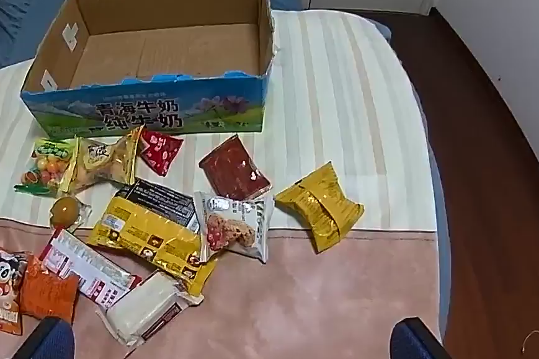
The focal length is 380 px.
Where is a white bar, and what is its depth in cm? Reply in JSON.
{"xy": [147, 308], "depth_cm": 40.4}
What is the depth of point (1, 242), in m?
0.440
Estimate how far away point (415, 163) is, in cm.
46.2
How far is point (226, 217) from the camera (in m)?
0.423
